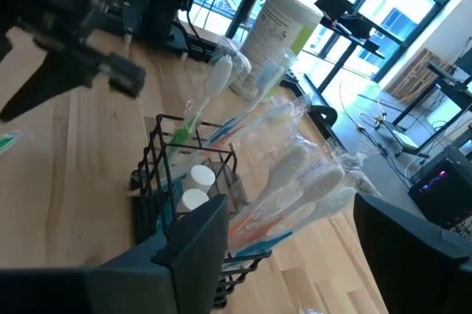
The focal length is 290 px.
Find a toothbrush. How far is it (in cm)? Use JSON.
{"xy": [337, 200], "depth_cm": 19.8}
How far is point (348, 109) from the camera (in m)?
3.64
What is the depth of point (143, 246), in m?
0.07
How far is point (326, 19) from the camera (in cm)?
251.9
